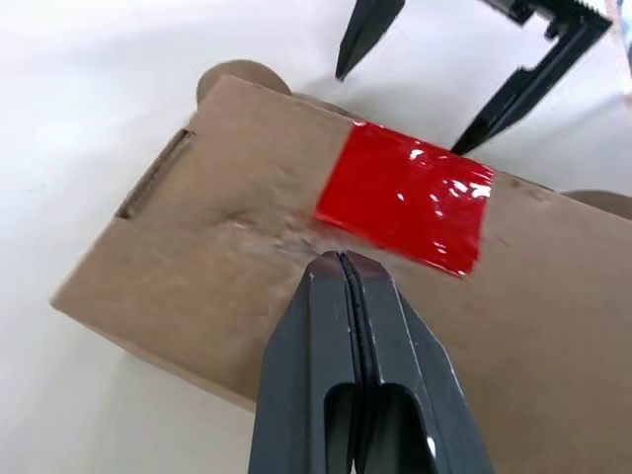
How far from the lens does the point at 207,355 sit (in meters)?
0.095

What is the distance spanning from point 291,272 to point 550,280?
73mm

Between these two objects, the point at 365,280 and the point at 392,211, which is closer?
the point at 365,280

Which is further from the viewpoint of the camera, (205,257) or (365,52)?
(365,52)

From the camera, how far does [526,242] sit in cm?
11.4

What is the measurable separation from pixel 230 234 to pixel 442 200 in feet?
0.207

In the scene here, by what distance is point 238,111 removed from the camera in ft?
0.420

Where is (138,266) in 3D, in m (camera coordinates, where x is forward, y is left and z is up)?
(0.102, 0.046, -0.007)

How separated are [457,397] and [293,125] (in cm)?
9.3

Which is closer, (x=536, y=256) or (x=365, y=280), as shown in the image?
(x=365, y=280)

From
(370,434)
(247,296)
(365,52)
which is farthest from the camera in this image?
(365,52)

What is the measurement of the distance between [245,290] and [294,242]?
2.0 cm

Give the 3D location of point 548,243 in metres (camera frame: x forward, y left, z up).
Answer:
(0.113, -0.068, -0.001)

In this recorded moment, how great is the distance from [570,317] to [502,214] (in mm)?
34

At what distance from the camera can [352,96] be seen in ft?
0.681

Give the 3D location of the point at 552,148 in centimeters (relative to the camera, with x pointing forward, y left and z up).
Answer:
(20.3, -12.4, 4.7)

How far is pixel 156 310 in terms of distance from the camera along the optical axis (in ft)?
0.325

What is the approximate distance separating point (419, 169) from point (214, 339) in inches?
3.04

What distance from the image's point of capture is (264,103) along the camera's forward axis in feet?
0.431

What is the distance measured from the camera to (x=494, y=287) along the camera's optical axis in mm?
110

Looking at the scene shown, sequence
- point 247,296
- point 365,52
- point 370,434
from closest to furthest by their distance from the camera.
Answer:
point 370,434 < point 247,296 < point 365,52

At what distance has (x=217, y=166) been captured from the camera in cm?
11.7

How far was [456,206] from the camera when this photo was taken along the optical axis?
11.6 cm
